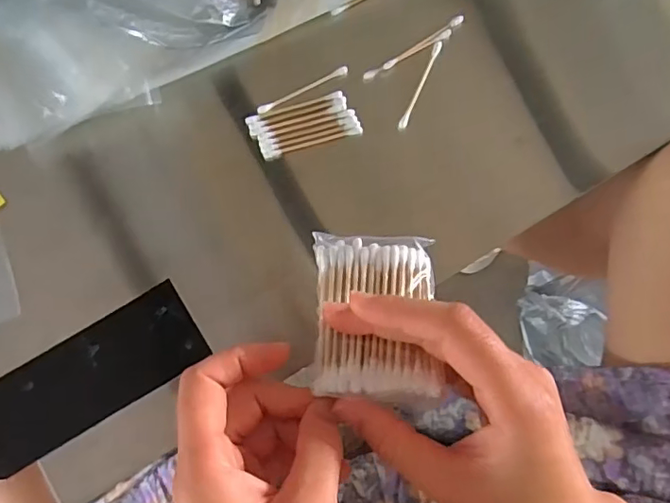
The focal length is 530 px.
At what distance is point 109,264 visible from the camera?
411 millimetres

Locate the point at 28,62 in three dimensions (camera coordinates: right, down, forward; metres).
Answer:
(-0.208, -0.128, 0.348)

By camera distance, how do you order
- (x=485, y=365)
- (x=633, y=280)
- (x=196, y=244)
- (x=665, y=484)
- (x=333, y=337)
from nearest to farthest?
(x=485, y=365) < (x=333, y=337) < (x=665, y=484) < (x=633, y=280) < (x=196, y=244)

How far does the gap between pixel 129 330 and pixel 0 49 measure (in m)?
0.212

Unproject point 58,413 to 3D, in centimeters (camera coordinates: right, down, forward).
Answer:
(-18.5, 10.8, 34.5)

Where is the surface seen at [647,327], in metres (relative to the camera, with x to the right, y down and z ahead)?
(0.212, 0.052, 0.379)

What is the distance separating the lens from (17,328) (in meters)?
0.355

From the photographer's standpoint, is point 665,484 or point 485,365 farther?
point 665,484

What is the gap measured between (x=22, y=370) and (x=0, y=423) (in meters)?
0.036

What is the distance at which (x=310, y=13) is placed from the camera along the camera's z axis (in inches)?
15.30

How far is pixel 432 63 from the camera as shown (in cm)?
39.3

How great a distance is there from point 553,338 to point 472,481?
544 mm

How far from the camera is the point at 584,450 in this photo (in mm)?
348

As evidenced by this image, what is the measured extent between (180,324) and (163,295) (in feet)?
0.076

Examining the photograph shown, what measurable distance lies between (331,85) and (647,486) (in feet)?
1.065

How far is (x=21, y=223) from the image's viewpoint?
14.49 inches

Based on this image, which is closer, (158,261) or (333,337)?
(333,337)

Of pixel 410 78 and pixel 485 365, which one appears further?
pixel 410 78

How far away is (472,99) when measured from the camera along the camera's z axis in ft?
1.284

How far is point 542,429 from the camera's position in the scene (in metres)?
0.207

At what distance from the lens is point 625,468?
0.334 m

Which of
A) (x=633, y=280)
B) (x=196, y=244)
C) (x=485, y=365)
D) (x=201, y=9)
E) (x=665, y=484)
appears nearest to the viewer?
(x=485, y=365)

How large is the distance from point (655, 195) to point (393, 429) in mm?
278
